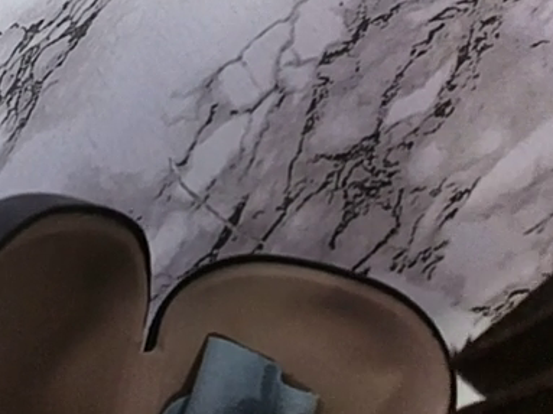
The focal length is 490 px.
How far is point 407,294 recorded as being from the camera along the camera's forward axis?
0.099 metres

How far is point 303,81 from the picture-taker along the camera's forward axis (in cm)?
10.9

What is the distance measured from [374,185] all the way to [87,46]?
0.085 metres

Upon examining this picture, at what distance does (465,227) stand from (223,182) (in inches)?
2.13

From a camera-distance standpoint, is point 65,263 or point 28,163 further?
point 28,163

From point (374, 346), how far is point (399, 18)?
0.240ft

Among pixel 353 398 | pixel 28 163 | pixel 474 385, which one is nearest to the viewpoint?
pixel 474 385

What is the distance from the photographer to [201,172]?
0.364 ft

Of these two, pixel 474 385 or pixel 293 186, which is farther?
pixel 293 186

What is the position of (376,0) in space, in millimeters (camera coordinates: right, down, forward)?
(24, -49, 107)

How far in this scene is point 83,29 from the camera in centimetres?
12.3

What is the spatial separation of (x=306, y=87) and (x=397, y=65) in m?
0.021

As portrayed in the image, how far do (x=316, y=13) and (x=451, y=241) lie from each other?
0.200ft

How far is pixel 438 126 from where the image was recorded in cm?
10.1

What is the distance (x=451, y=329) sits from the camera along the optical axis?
0.096m

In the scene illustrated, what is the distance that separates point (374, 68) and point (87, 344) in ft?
0.271

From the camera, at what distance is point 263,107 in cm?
11.0

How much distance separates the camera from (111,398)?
85 mm

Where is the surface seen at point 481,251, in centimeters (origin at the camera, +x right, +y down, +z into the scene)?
(4.3, 1.0, 9.7)

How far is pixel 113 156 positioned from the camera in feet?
0.382

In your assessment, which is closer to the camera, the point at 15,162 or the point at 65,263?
the point at 65,263

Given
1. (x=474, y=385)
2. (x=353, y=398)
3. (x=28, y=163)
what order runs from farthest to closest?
(x=28, y=163)
(x=353, y=398)
(x=474, y=385)

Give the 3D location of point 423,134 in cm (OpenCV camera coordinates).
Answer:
(3.2, -1.6, 10.2)
